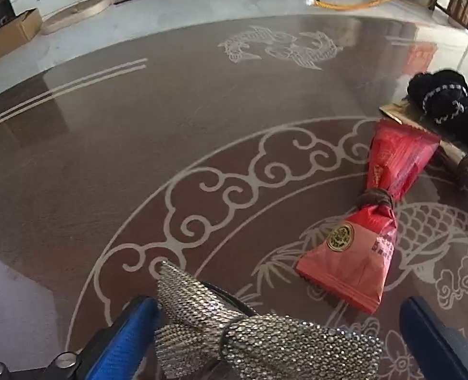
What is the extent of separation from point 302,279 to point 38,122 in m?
0.267

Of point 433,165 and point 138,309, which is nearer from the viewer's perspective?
point 138,309

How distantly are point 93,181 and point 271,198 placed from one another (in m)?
0.119

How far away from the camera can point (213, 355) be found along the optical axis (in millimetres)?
93

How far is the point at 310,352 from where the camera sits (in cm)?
8.0

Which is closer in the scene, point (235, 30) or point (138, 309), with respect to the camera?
point (138, 309)

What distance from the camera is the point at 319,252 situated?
13.7 centimetres

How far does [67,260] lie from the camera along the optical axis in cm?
15.4

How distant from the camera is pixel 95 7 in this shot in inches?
69.43

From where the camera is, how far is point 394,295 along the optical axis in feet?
0.414

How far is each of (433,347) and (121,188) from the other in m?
0.181

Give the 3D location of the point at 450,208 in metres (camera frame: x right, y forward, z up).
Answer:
(0.135, 0.150, -0.009)

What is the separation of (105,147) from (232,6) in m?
1.723

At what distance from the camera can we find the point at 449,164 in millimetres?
160

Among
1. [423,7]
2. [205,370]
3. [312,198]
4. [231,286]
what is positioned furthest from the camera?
[423,7]

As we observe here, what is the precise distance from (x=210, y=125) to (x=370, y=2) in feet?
6.645

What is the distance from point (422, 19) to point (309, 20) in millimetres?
1939

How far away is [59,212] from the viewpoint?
17.3 cm

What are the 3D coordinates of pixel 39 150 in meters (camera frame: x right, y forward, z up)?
(-0.167, 0.211, 0.036)

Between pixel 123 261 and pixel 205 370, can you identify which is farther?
pixel 123 261

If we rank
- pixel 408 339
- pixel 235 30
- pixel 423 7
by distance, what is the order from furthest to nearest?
1. pixel 423 7
2. pixel 235 30
3. pixel 408 339

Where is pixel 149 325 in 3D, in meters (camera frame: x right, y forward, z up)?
(-0.036, 0.109, -0.054)

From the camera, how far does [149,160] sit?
189 millimetres
